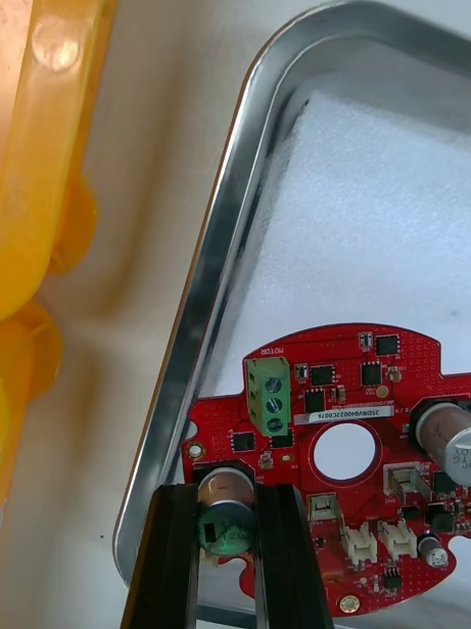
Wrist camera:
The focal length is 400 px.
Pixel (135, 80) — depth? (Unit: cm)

I'd say 15.9 centimeters.

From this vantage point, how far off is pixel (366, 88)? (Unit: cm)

Roughly 15.4 centimeters from the viewpoint.

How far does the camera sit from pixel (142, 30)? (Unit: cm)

Depth: 15.4 centimeters.

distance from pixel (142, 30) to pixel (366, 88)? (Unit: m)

Around 0.091 meters.

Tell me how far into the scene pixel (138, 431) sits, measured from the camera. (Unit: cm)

Looks like 19.6 centimeters.

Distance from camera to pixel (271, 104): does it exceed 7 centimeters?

yes

